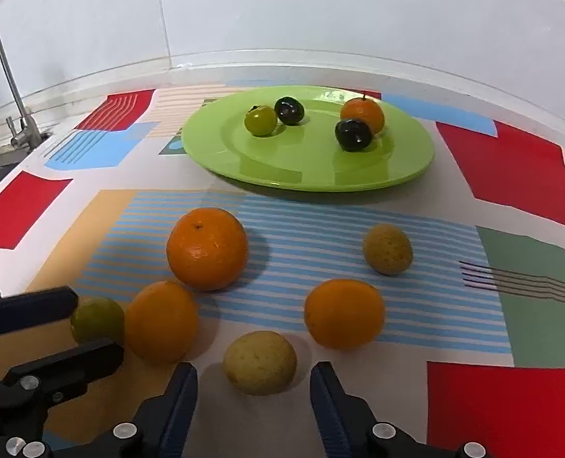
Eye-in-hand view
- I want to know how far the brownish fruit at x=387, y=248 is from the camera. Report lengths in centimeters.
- About 15.7 cm.
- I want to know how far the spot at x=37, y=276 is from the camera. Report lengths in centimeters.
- About 16.8 cm.
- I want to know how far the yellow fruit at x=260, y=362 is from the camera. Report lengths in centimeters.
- About 10.8 cm.
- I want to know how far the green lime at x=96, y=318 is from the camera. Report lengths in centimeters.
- About 12.0 cm.
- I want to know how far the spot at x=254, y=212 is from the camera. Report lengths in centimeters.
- About 20.8 cm.
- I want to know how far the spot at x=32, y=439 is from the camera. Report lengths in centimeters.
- About 5.8 cm.
